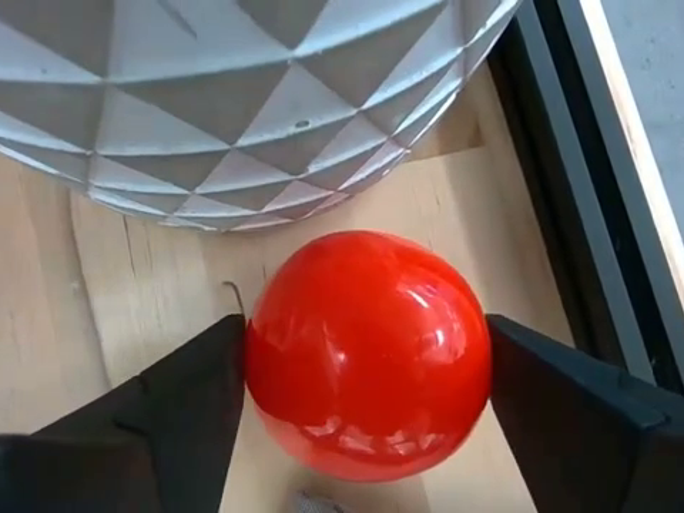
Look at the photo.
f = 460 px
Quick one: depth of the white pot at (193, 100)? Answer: It's roughly 48 millimeters from the lens.
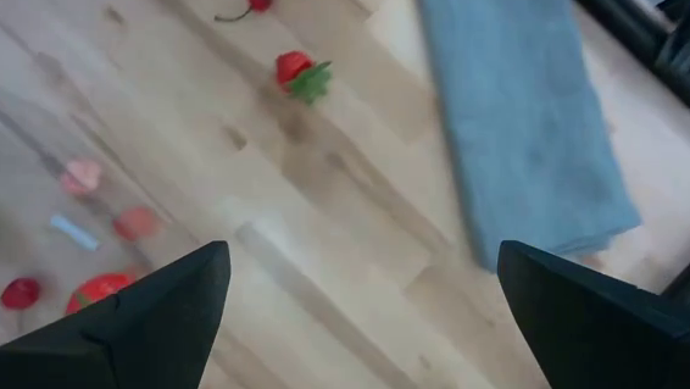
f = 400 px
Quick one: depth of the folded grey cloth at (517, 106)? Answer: It's roughly 318 millimeters from the lens.
